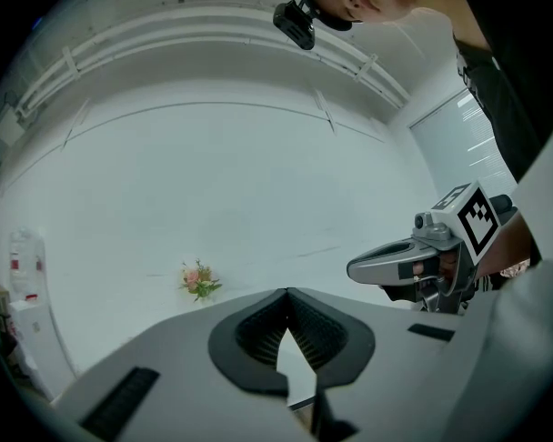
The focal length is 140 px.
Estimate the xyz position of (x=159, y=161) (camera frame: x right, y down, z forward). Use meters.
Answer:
(-0.652, -0.335, 0.606)

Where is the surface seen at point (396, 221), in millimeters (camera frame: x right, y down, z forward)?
(1118, -2, 1036)

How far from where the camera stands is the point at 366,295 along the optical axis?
77.8 centimetres

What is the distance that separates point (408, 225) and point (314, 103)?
1.58 m

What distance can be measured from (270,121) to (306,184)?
53.4cm

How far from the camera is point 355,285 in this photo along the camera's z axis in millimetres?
766

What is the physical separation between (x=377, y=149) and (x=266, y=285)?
1686 millimetres

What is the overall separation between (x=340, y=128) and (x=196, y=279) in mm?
1525

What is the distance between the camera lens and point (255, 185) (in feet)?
2.37

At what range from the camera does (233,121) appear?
2.541 feet

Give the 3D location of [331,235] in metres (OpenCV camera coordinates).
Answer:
(0.333, 0.085, 0.791)

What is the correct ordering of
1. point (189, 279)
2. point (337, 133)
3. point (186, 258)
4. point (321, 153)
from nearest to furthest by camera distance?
point (189, 279)
point (186, 258)
point (321, 153)
point (337, 133)

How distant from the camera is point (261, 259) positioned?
2.127 feet

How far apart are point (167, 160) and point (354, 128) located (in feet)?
5.32

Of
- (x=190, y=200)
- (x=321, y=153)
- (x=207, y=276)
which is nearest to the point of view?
(x=207, y=276)

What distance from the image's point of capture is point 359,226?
34.50 inches

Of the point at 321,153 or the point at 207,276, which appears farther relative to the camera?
the point at 321,153

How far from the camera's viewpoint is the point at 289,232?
0.72 meters

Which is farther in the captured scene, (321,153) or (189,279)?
(321,153)

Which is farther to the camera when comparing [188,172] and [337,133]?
[337,133]

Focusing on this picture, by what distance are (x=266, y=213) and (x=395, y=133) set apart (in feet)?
7.66

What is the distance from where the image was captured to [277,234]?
700mm

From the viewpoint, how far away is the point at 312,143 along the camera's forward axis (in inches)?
35.99
